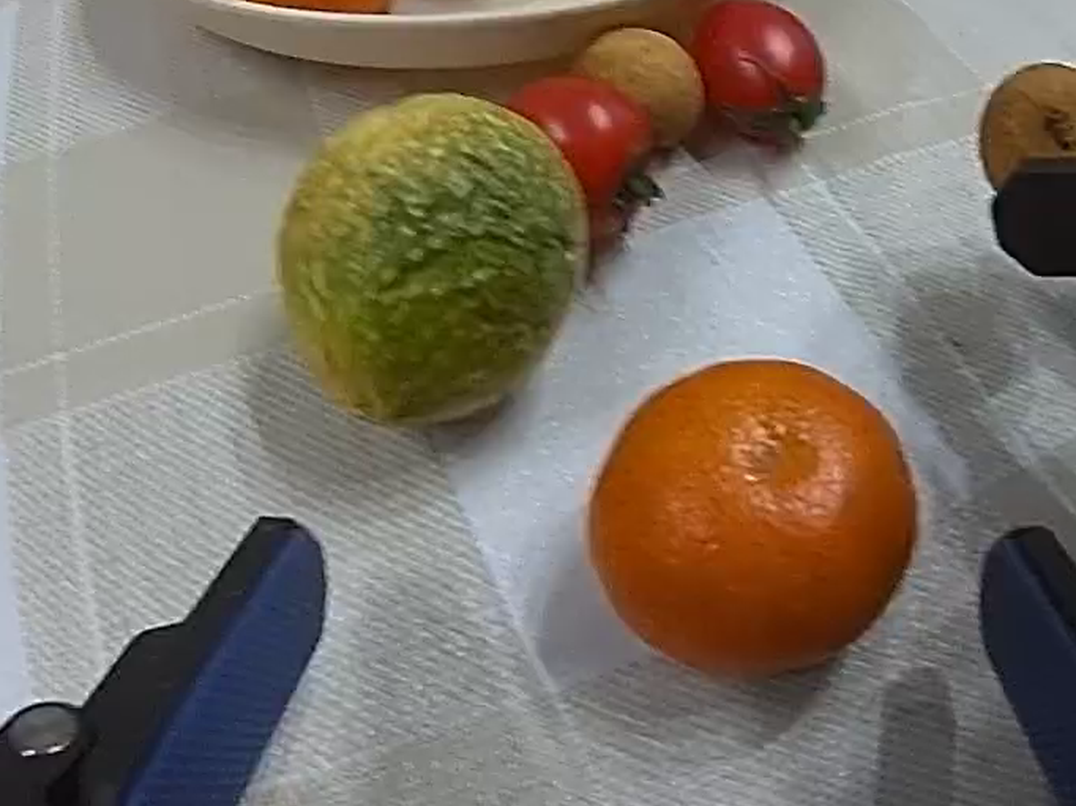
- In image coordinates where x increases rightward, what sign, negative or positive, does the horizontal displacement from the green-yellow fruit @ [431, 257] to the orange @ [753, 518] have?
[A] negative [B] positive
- B
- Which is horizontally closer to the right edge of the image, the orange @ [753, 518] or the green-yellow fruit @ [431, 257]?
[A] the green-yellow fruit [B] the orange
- B
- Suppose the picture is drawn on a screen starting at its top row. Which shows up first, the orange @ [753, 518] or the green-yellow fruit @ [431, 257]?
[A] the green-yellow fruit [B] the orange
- A
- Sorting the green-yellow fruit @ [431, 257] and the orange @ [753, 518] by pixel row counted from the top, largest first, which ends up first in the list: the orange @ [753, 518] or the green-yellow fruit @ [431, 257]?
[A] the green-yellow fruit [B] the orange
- B
